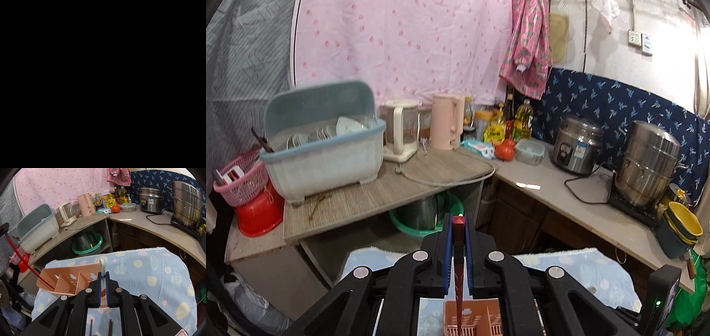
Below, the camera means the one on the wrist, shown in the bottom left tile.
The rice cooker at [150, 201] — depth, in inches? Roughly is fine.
20 inches
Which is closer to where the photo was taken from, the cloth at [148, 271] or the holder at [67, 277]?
the holder
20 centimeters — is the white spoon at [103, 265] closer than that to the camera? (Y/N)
Y
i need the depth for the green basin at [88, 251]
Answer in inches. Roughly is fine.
29 inches
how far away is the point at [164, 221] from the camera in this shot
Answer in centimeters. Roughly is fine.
46 centimeters
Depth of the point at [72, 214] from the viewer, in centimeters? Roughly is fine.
68 centimeters
